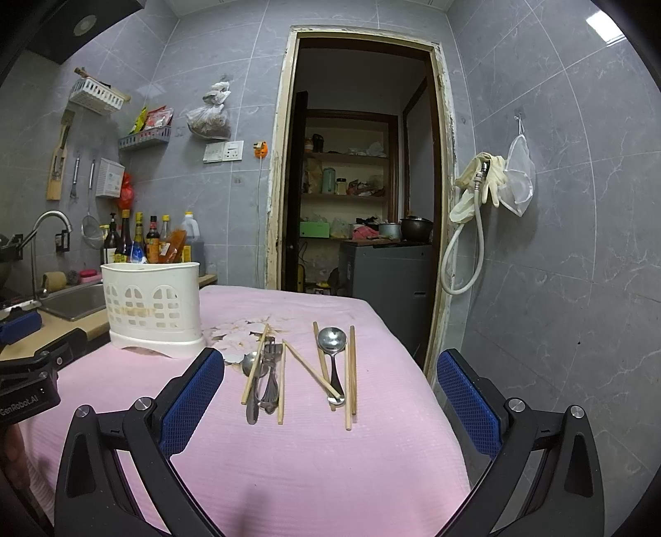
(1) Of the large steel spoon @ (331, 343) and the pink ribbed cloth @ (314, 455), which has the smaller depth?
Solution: The pink ribbed cloth is in front.
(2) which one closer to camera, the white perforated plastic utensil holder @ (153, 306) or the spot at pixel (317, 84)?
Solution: The white perforated plastic utensil holder @ (153, 306) is closest.
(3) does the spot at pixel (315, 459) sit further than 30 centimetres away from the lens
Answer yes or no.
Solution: no
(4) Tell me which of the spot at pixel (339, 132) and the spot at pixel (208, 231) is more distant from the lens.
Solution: The spot at pixel (339, 132) is the farther one.
